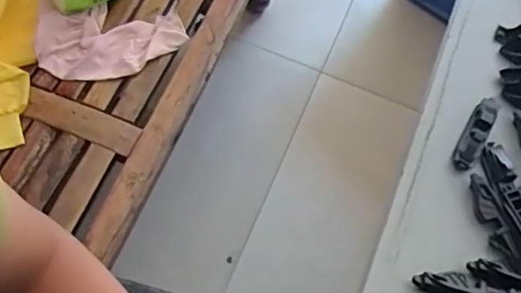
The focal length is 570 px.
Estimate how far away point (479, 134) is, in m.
0.484
